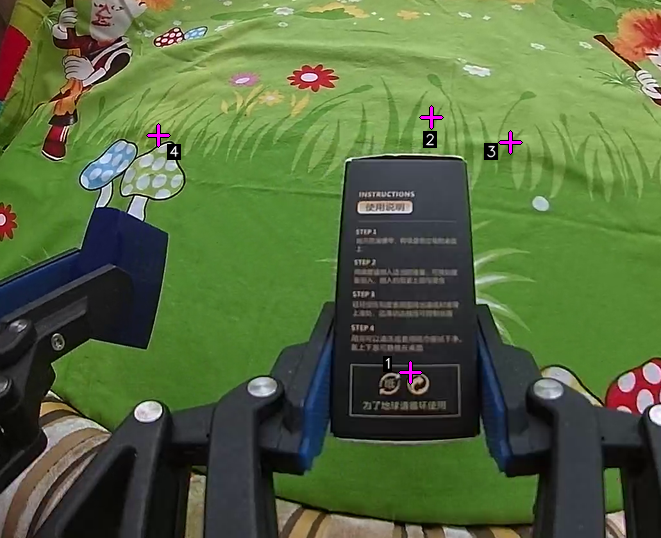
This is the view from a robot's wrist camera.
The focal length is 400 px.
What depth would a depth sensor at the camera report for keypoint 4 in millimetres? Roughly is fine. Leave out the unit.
270

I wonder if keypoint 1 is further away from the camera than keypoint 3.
No.

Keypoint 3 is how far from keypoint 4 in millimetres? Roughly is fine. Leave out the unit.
253

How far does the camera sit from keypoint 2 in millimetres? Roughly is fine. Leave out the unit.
239

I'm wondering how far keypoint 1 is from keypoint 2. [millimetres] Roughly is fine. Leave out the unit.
196

